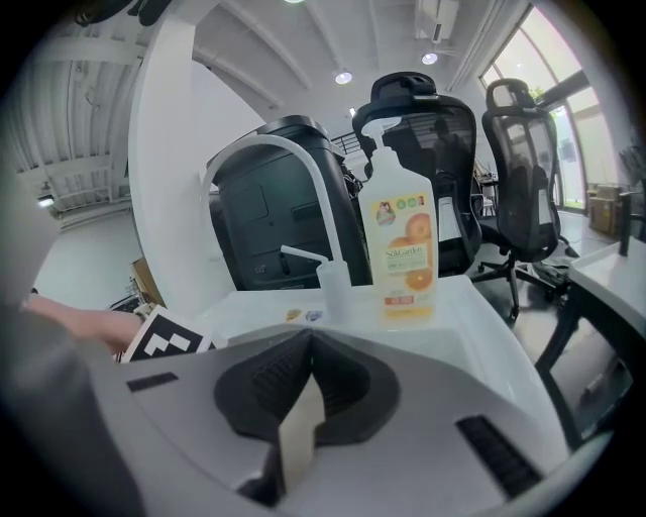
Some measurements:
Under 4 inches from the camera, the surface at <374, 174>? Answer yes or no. No.
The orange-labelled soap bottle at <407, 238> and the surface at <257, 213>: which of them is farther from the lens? The surface at <257, 213>.
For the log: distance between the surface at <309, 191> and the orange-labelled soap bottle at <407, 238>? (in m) 0.381 metres.
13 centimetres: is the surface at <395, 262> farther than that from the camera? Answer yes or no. Yes.
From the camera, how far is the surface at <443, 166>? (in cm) 42.3 centimetres.
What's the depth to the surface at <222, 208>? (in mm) 586 millimetres.
